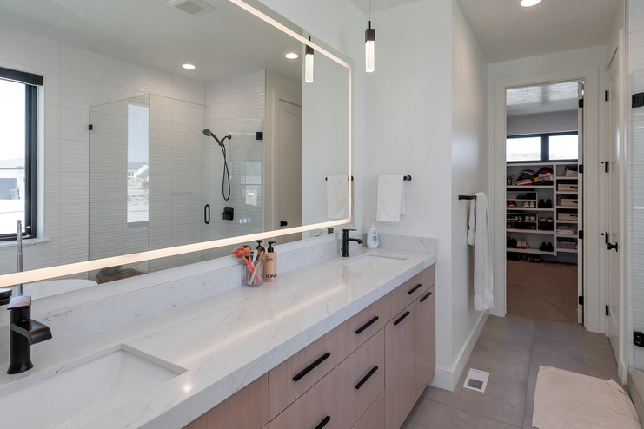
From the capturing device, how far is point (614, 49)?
8.19 ft

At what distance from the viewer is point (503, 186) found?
11.5 feet

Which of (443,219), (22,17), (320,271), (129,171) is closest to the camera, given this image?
(22,17)

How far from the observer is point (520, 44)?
118 inches

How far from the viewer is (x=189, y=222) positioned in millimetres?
1439

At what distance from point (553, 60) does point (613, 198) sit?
4.72 ft

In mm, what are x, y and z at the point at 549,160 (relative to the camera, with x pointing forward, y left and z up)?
(6183, -4110, 992)

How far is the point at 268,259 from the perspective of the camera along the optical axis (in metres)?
1.66

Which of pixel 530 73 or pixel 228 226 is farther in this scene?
pixel 530 73

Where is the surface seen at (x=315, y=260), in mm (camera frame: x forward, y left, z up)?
(2127, 28, -259)

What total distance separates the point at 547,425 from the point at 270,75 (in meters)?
2.39

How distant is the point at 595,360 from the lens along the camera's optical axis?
2.67 m

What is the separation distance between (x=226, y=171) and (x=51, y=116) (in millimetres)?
643

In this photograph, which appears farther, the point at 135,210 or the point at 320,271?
the point at 320,271

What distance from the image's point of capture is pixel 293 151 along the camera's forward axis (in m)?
1.90

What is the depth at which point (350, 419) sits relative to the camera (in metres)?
1.43

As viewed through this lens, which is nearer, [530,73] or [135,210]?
[135,210]

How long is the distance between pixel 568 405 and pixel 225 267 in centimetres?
219

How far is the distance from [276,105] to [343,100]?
27.5 inches

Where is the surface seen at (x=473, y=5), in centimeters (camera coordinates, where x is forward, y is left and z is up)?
(233, -106, 146)

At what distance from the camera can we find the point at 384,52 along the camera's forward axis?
2434 millimetres

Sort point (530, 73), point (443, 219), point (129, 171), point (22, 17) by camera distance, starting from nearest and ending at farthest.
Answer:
point (22, 17) → point (129, 171) → point (443, 219) → point (530, 73)

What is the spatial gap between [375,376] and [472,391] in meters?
1.13
